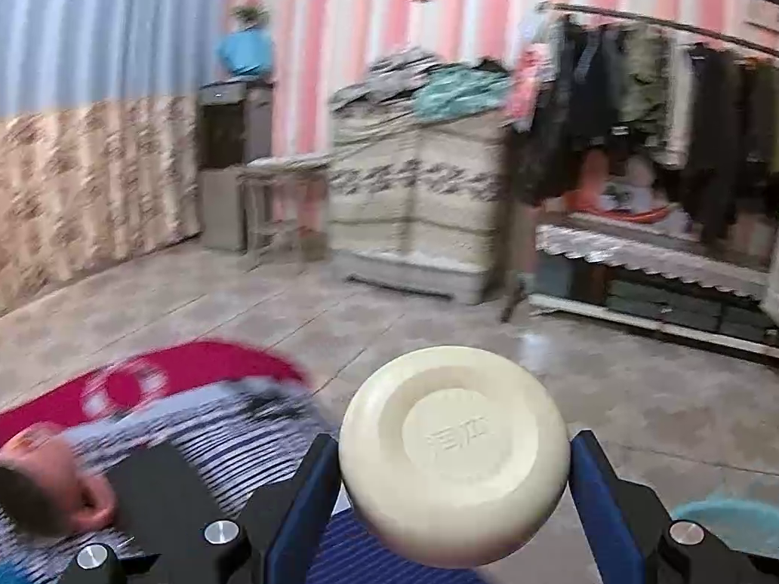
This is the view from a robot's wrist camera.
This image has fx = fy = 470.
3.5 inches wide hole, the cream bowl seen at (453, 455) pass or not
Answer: Yes
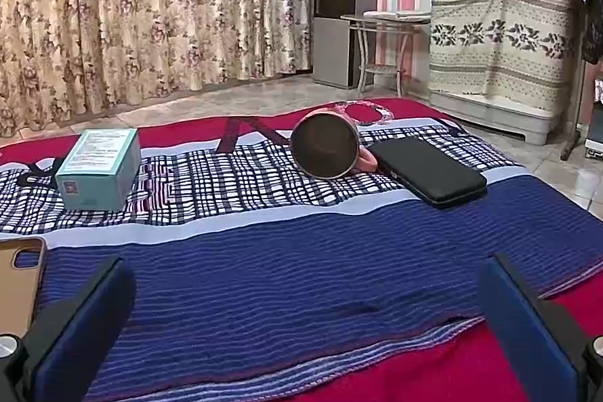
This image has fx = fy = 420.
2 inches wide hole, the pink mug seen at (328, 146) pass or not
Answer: No
